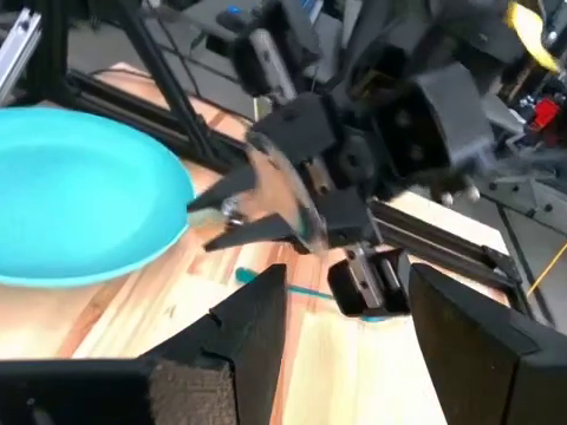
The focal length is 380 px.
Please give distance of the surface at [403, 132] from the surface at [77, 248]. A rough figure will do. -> 32 centimeters.
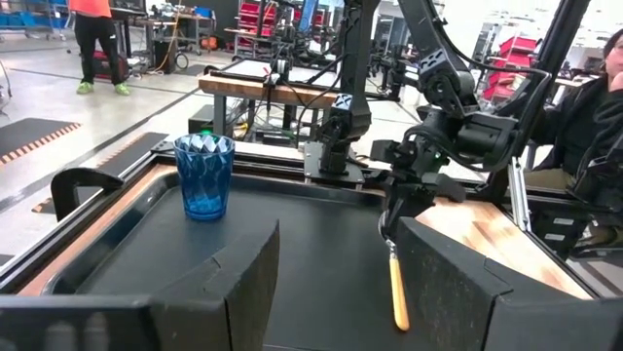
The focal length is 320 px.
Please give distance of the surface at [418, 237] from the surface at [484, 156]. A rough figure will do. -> 41 centimeters.
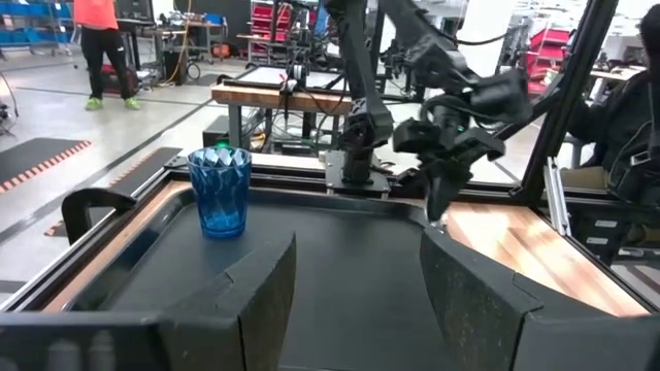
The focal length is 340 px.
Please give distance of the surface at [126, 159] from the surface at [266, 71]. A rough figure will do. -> 146 centimeters.
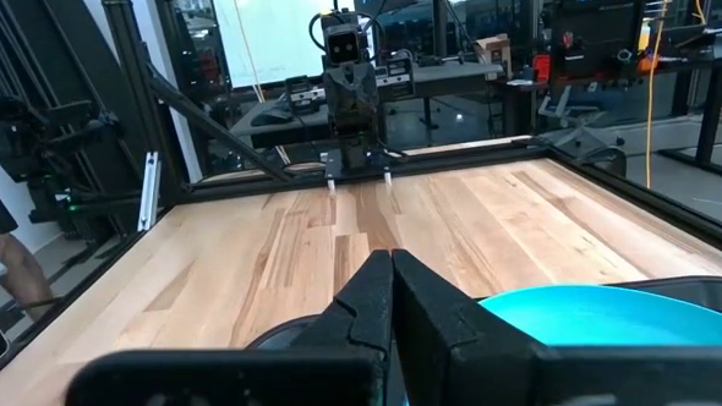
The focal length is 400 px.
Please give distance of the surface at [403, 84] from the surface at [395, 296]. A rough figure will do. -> 54 centimeters.
